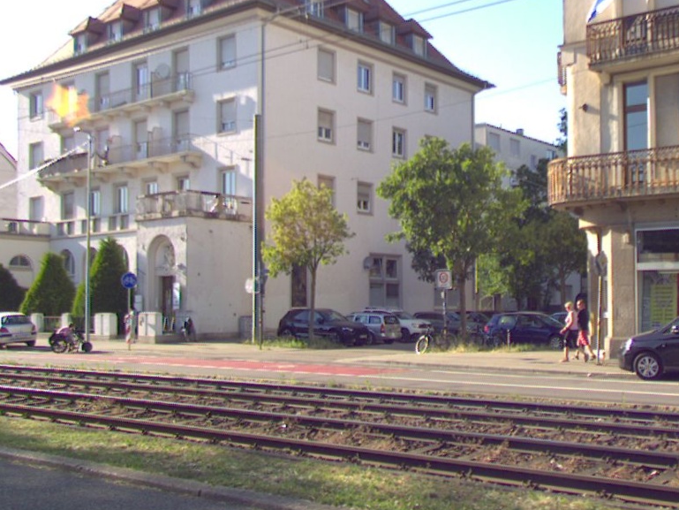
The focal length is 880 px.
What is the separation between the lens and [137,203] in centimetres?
5042

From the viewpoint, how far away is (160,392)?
15450mm

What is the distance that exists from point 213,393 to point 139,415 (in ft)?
6.04

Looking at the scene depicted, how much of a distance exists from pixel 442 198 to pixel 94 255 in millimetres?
21329

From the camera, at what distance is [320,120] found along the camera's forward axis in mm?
47805

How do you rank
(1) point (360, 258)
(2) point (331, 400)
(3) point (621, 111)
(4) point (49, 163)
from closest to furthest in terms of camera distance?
(2) point (331, 400) < (3) point (621, 111) < (1) point (360, 258) < (4) point (49, 163)

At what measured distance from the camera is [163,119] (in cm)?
4907

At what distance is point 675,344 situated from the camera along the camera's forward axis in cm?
1869

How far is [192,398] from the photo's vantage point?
14.8 m

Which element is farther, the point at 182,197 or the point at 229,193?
the point at 229,193

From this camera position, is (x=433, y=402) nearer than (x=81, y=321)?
Yes

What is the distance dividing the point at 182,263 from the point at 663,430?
33.4 m

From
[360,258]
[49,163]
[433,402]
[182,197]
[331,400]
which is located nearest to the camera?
[433,402]

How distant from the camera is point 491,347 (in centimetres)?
3222

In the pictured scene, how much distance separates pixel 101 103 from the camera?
5314 centimetres

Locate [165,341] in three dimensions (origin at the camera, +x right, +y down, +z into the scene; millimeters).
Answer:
(-7650, 3726, 39422)

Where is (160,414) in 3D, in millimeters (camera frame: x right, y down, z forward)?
(-2568, 2237, 12808)

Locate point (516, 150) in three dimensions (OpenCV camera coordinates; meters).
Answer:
(14.39, -8.16, 70.66)

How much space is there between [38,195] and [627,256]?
42843mm

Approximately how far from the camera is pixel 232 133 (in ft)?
148

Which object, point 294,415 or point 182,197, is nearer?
point 294,415

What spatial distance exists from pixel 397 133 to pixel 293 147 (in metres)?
9.18

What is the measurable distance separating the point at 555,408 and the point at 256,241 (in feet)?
89.0
